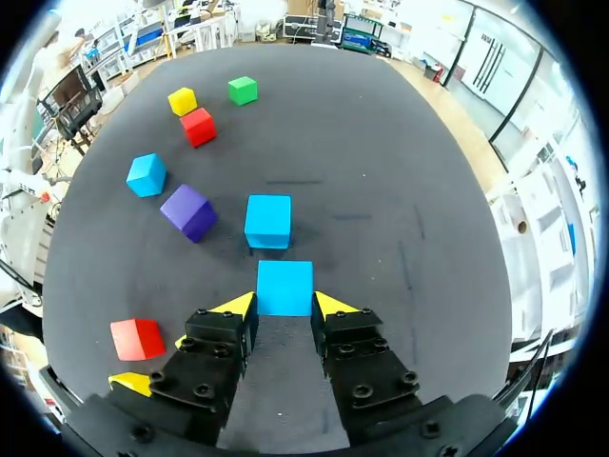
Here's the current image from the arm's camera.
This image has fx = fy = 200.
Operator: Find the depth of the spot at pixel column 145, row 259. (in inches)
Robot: 5.6
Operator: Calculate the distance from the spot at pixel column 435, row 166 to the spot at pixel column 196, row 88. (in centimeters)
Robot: 39.8
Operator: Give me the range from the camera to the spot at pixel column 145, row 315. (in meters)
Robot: 0.122
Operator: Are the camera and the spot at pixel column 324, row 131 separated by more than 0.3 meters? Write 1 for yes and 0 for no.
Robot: 0
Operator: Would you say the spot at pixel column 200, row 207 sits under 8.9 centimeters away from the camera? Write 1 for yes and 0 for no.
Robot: 0
